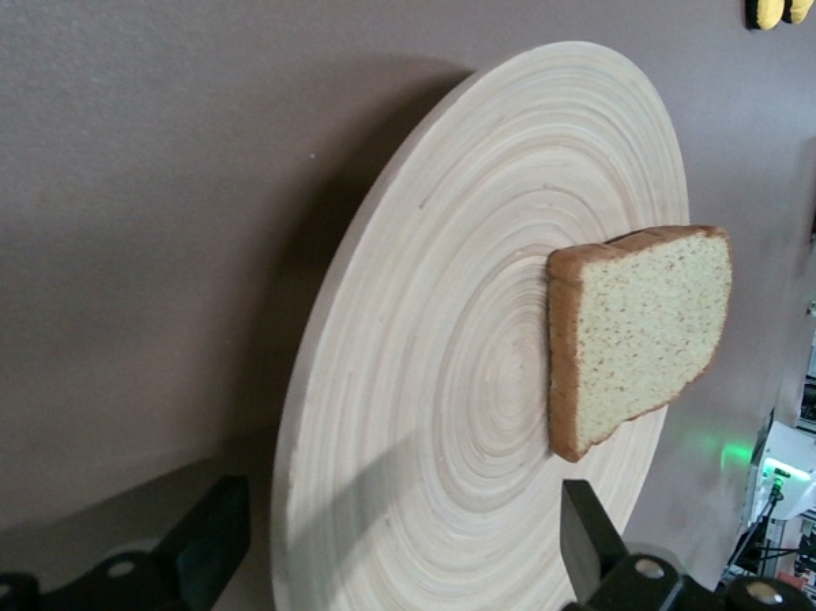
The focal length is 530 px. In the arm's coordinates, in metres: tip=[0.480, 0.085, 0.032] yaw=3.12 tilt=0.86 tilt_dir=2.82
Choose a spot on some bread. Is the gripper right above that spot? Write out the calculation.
Bread: at (636, 301)
Going straight down, the gripper lands at: (373, 468)
Error right in the picture ≈ 0.170 m
Error up in the picture ≈ 0.017 m
Picture right, in the arm's axes = (cos(yaw), sin(yaw)) = (cos(3.12), sin(3.12)) = (-1.000, 0.022)
Picture up, in the arm's axes = (-sin(yaw), cos(yaw)) = (-0.022, -1.000)
Move = error right * picture right + error up * picture up = 0.170 * (-1.000, 0.022) + 0.017 * (-0.022, -1.000) = (-0.170, -0.013) m
Goal = tip + move = (0.480, 0.085) + (-0.170, -0.013) = (0.310, 0.072) m
Distance to move = sqrt((-0.170)^2 + (-0.013)^2) = 0.170 m
Lined up (within 0.02 m)? 0.170 >= 0.02, so no
